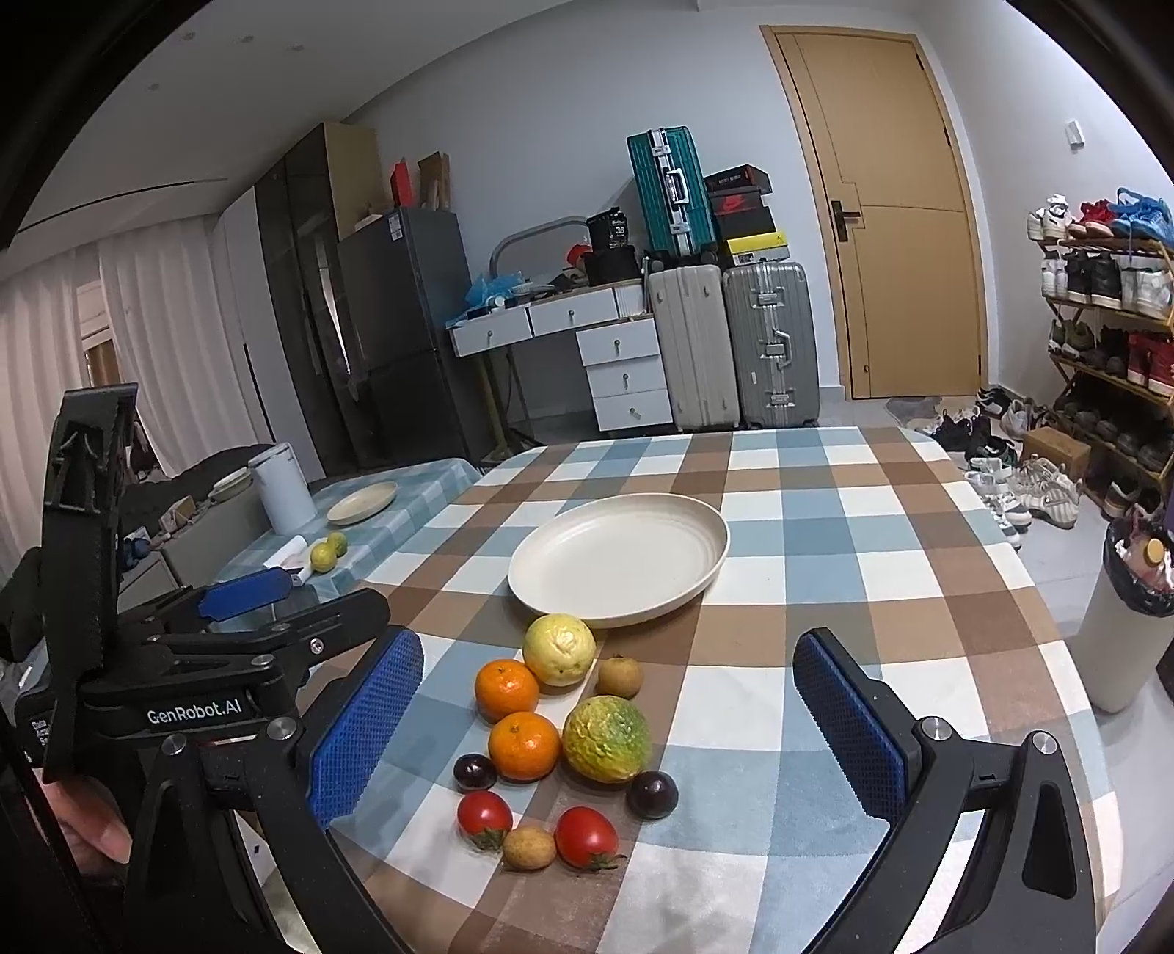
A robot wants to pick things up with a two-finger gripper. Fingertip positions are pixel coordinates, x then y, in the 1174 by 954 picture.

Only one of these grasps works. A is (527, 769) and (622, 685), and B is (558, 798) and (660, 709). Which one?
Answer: B

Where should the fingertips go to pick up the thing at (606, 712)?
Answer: [[591, 804], [663, 719]]

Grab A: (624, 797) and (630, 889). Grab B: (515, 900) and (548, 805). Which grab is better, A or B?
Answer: B

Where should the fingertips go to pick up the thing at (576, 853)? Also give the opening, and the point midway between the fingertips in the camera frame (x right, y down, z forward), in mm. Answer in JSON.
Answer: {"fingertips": [[528, 889], [553, 806]], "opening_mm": 53, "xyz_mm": [-34, 173, 181]}

